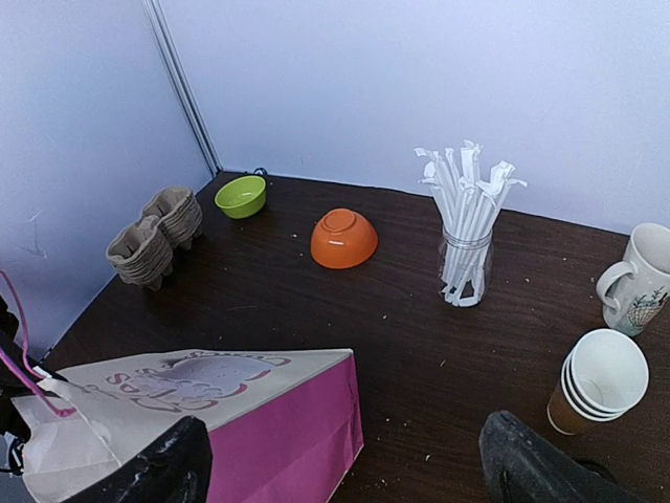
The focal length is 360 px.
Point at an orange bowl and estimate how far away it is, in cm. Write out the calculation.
Position in the image: (345, 240)
Edges: (311, 238), (377, 238)
Apparent span = 377 - 311 = 66 px
True span ≈ 11.0 cm
Depth = focal length * true span / apparent span = 360 * 11.0 / 66 = 60.0 cm
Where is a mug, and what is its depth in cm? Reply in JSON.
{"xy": [633, 288], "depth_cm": 32.7}
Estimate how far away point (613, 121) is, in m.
0.407
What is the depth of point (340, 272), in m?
0.571
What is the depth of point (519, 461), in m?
0.068
